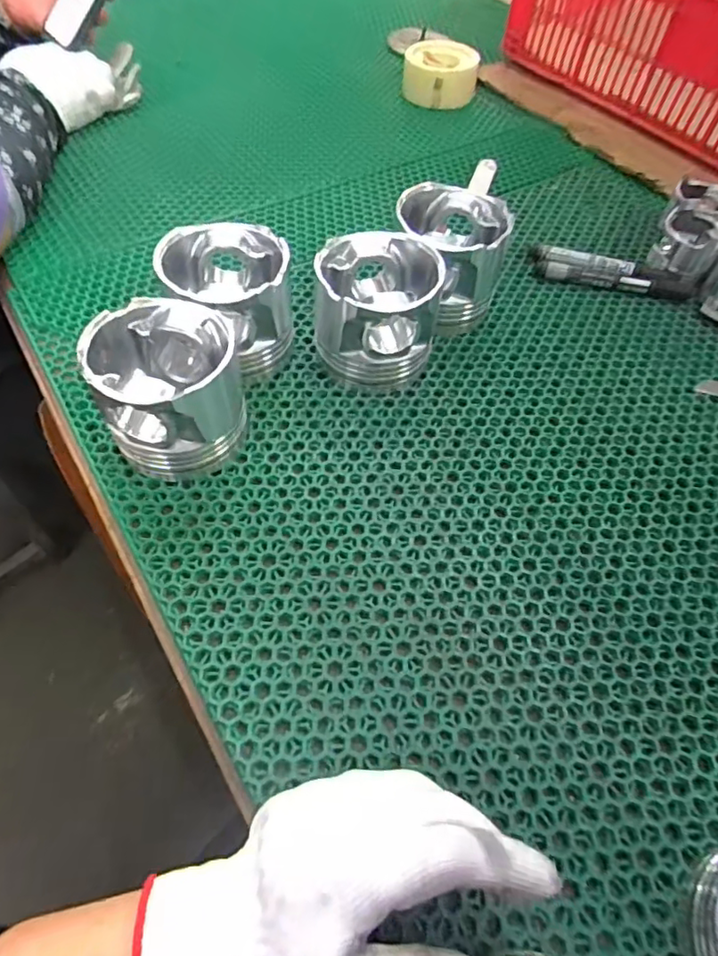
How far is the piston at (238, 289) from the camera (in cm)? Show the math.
Edge pixels: (247, 223), (247, 382)
Physical size: about 12.5 cm
Apparent size = 382 - 223 = 159 px
Focal length: about 560 px
Depth = focal length * physical size / apparent size = 560 * 12.5 / 159 = 44.0 cm
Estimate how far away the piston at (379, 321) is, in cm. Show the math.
Edge pixels: (379, 231), (379, 390)
Physical size: about 12.7 cm
Apparent size = 390 - 231 = 159 px
Depth = focal length * physical size / apparent size = 560 * 12.7 / 159 = 44.7 cm
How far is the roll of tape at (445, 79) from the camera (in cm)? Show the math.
Edge pixels: (402, 74), (478, 74)
Physical size: about 10.0 cm
Apparent size = 478 - 402 = 76 px
Depth = focal length * physical size / apparent size = 560 * 10.0 / 76 = 73.7 cm
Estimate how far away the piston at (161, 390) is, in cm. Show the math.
Edge pixels: (161, 297), (162, 480)
Physical size: about 12.8 cm
Apparent size = sqrt((162 - 161)^2 + (480 - 297)^2) = 183 px
Depth = focal length * physical size / apparent size = 560 * 12.8 / 183 = 39.2 cm
